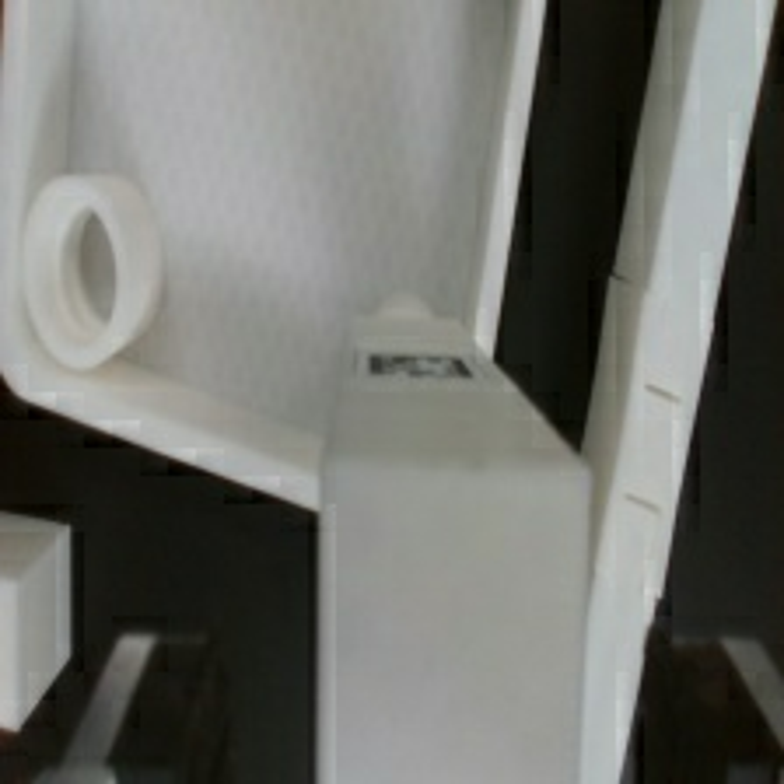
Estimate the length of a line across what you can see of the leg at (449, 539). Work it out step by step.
True size ≈ 3.0 cm
Endpoints: (322, 538), (585, 541)
Size in pixels = √((585 − 322)² + (541 − 538)²) = 263 px
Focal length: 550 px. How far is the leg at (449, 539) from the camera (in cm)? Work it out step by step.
Depth = focal length × true size / size in pixels = 550 × 3.0 / 263 = 6.3 cm
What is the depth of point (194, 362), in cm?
19.8
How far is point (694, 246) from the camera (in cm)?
16.2
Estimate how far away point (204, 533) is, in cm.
20.7
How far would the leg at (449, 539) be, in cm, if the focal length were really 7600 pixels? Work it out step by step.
Depth = focal length × true size / size in pixels = 7600 × 3.0 / 263 = 86.7 cm
